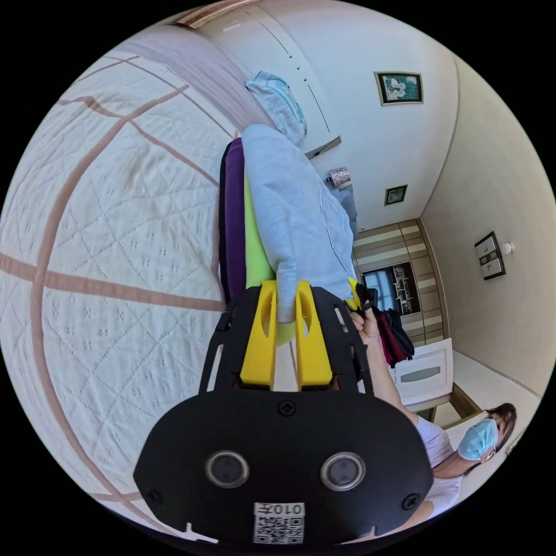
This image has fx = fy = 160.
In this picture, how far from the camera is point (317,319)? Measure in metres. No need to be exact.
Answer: 0.09 metres
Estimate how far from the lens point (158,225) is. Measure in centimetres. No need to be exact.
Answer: 16 centimetres
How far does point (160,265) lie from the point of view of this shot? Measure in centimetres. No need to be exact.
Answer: 16 centimetres
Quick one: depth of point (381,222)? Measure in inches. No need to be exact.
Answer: 173 inches
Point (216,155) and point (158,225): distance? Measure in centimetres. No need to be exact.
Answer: 23 centimetres
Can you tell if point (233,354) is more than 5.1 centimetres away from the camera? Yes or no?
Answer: yes
